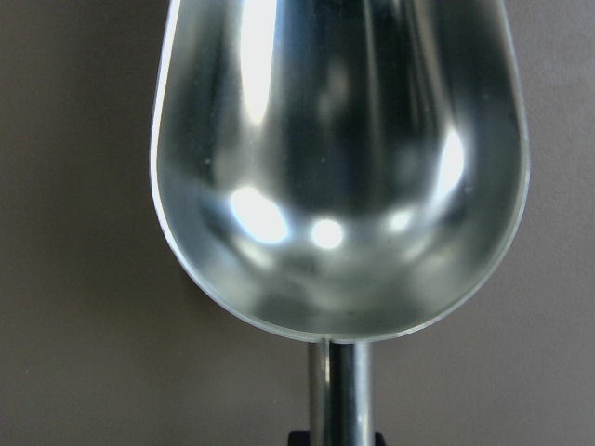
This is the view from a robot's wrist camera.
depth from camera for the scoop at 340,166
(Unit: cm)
About 13.6 centimeters.
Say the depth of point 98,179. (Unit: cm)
Estimated at 15.3 centimeters.
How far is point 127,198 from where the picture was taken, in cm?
Roughly 15.5 centimeters from the viewpoint.
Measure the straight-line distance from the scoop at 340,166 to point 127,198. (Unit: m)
About 0.078 meters apart.
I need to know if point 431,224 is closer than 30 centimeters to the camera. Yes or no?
yes
